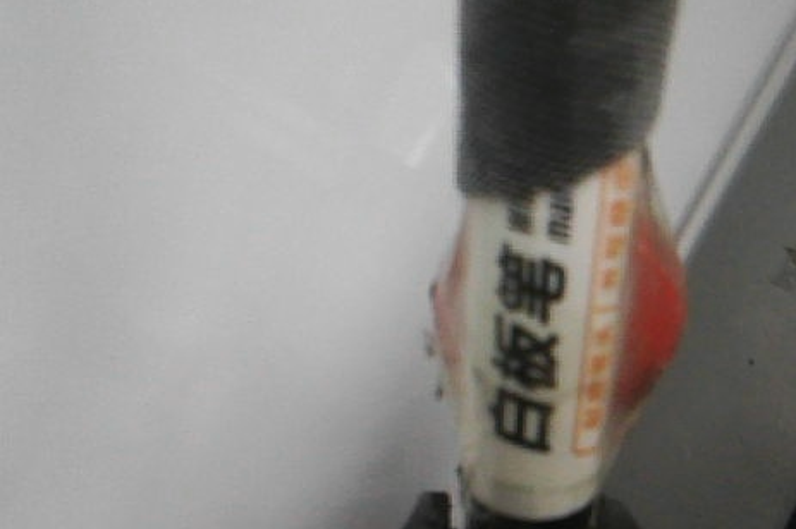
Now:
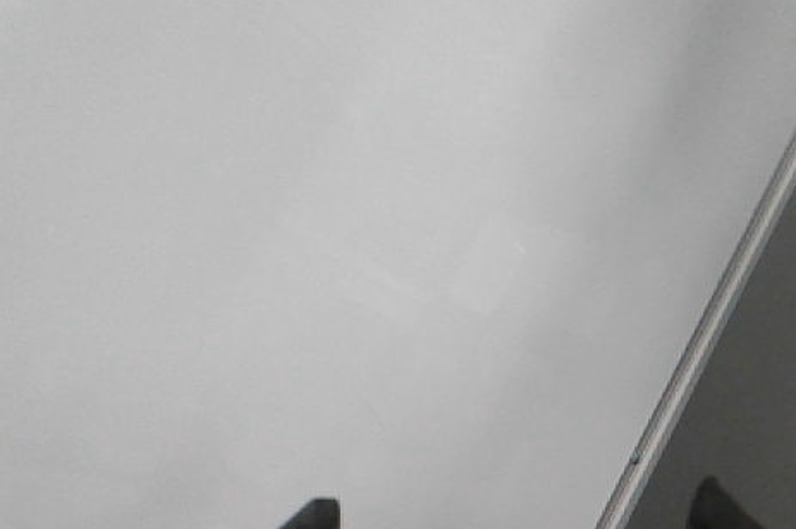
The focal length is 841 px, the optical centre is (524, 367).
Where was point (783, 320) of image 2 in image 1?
hidden
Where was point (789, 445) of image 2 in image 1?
[733, 295]
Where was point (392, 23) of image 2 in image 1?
out of view
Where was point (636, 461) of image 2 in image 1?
hidden
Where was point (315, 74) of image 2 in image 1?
out of view
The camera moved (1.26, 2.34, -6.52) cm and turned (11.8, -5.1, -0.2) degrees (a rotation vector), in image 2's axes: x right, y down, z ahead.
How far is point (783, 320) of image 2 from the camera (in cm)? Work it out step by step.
In image 1: hidden, so can't triangulate
Depth ≈ 112.2 cm
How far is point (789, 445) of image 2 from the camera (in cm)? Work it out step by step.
In image 1: (733, 295)
Lens distortion: small
Without the rotation = (733, 295) rotated by (-11.8, 5.1, 0.2) degrees = (816, 470)
Disparity in x = 816 − 789 = 27 px
Pixels from centre = 816 − 524 = 292 px
Depth = (focal length × move right − pixels from centre × move ahead) ÷ disparity = (841 × 1.26 − 292 × (-6.52)) ÷ 27 = (1059.66 − (-1903.84)) ÷ 27 = 2963.5 ÷ 27 = 109.8 cm
